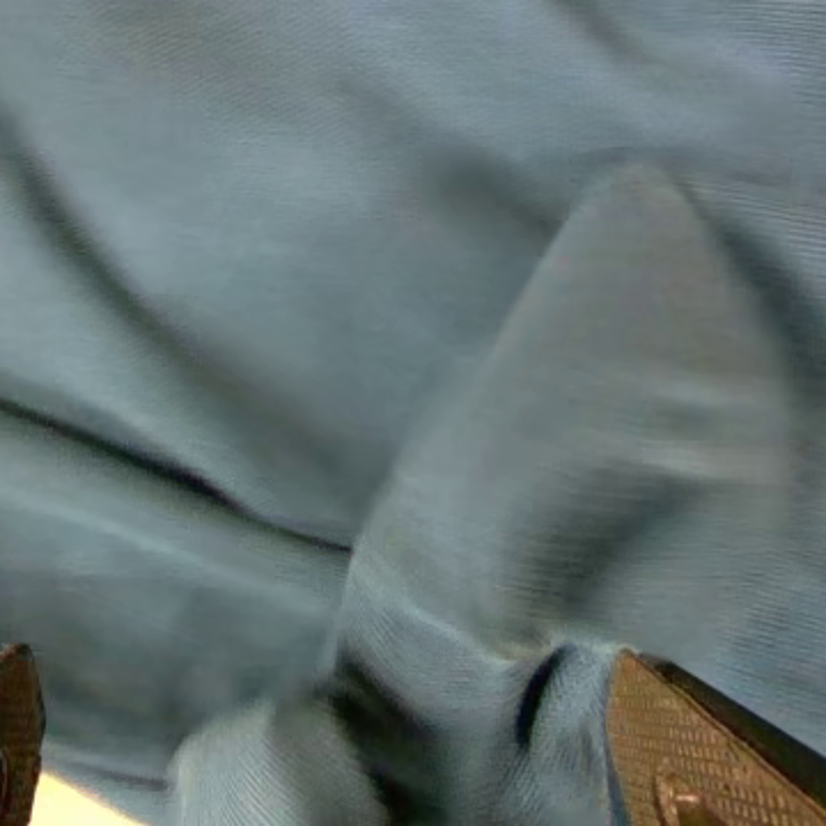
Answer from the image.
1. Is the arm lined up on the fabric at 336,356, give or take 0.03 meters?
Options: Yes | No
Yes
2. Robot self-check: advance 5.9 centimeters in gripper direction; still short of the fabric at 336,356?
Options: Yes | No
Yes
